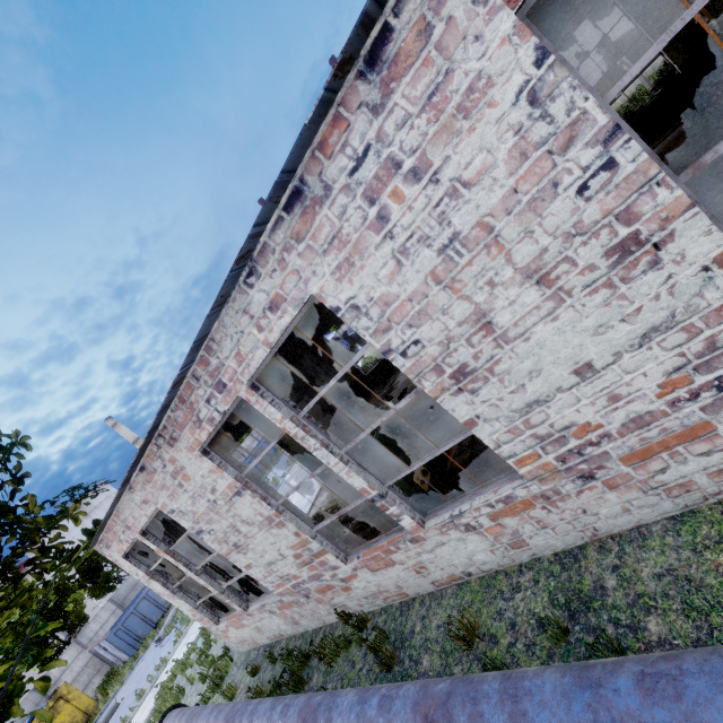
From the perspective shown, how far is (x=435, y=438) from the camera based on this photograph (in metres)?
6.56

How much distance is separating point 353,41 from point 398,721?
5.28 meters

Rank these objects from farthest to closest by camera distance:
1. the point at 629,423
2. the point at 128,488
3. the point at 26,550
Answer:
the point at 128,488
the point at 26,550
the point at 629,423

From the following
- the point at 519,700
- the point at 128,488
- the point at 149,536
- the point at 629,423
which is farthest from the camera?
the point at 149,536

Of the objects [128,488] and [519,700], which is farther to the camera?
[128,488]

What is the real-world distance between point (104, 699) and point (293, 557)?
25.0 metres

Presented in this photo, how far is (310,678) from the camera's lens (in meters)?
6.79

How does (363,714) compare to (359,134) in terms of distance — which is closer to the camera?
(359,134)

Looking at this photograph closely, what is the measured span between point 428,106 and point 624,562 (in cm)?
470

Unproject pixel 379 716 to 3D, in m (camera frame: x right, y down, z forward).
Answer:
(0.16, 3.22, 3.28)

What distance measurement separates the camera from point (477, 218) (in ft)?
9.57

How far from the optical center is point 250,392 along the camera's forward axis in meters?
4.78

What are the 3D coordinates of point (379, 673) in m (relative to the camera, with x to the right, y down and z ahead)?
(0.27, 4.73, 5.47)

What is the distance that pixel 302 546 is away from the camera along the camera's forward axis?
20.8 ft

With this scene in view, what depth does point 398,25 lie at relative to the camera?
2477 mm

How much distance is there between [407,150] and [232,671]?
12.9 m

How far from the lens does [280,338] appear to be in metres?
4.32

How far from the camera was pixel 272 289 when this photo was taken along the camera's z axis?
386 centimetres

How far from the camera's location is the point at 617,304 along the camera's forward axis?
2.91 m

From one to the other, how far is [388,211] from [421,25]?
1.20m

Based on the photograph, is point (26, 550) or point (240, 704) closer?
point (26, 550)

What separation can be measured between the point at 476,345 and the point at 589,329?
3.05 ft

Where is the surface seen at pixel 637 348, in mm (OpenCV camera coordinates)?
(2313, -109, 3027)
